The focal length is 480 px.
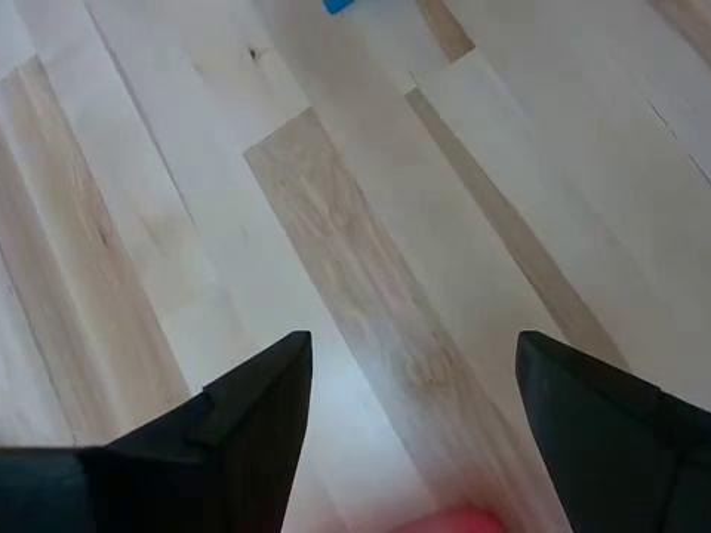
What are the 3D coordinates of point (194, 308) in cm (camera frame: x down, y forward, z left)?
(2.3, 26.1, 8.6)

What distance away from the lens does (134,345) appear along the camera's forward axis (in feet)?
0.879

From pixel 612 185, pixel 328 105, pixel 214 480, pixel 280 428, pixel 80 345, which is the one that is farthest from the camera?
pixel 80 345

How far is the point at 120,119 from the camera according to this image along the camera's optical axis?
0.291 metres

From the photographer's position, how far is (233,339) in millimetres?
253

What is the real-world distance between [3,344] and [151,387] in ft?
0.346

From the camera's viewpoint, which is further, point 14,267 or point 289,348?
point 14,267

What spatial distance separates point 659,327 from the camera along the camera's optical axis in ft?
0.660

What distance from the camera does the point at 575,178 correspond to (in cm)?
21.9

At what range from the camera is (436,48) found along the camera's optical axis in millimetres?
245

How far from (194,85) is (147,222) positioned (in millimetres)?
84

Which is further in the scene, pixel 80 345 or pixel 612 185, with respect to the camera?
pixel 80 345

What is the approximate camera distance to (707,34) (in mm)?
211

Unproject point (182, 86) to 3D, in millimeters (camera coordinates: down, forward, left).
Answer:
(-105, 282, 100)

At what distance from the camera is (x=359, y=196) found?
245 millimetres

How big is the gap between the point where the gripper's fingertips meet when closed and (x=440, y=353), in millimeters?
120

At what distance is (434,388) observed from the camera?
223mm

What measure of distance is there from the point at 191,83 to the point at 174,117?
0.022 meters

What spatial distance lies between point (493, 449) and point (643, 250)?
0.111 metres

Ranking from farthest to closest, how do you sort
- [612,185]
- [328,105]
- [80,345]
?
[80,345] > [328,105] > [612,185]

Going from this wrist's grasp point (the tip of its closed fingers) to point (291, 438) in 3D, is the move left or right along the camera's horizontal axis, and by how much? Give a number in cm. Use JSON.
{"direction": "left", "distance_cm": 2.6}

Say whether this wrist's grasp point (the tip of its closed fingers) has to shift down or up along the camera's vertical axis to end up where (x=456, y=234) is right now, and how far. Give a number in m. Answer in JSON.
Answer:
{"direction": "up", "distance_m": 0.035}

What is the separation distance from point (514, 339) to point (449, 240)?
5.5 centimetres

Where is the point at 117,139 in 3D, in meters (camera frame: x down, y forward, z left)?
(-0.075, 0.289, 0.141)

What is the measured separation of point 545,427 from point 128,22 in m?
0.328

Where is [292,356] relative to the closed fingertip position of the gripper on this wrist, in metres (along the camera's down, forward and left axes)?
(-0.003, -0.019, 0.026)

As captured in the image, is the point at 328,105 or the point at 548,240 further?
the point at 328,105
